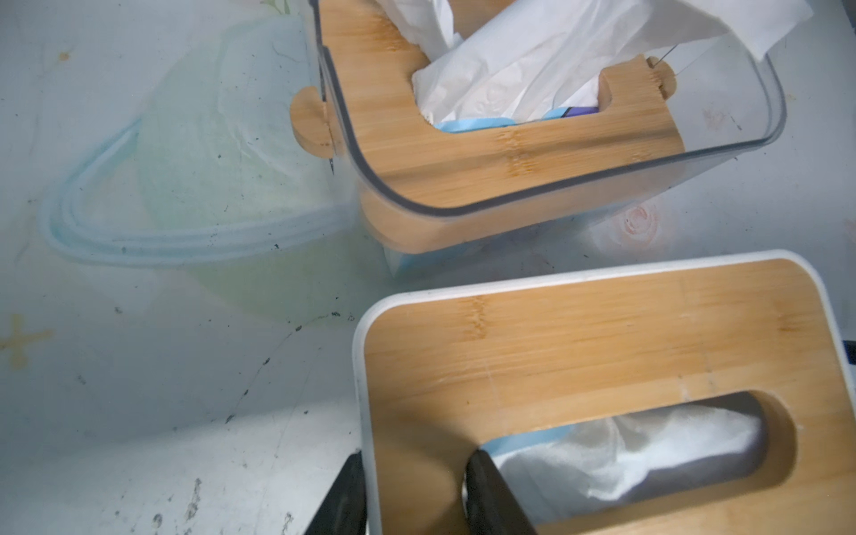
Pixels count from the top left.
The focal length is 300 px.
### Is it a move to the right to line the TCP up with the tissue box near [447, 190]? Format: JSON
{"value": true}

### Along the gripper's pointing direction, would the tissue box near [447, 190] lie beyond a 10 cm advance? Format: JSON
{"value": false}

